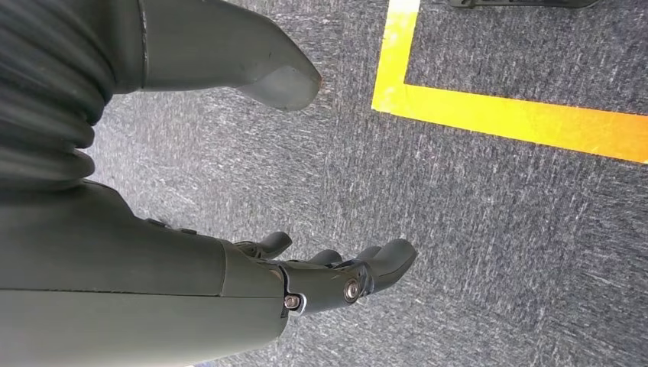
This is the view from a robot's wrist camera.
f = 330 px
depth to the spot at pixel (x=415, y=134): 612 mm
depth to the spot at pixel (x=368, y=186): 693 mm
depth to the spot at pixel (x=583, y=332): 508 mm
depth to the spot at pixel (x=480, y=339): 609 mm
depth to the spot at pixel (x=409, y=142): 622 mm
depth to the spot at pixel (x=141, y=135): 1265 mm
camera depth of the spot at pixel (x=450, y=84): 559 mm
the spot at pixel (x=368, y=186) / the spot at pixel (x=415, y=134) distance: 147 mm
